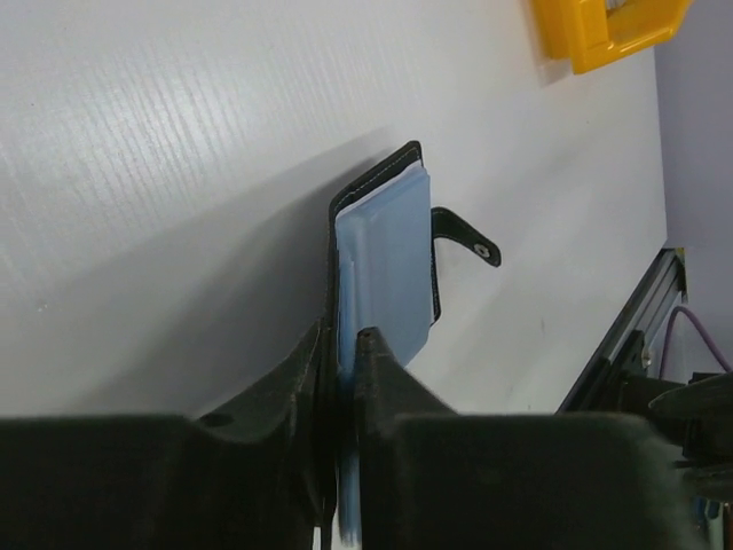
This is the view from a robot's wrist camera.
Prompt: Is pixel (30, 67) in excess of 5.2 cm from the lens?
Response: Yes.

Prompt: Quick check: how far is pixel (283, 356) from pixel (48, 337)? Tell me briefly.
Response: A straight line from pixel (283, 356) to pixel (48, 337) would be 8.4 cm long.

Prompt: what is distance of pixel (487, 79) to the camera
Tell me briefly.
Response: The camera is separated from pixel (487, 79) by 28.7 cm.

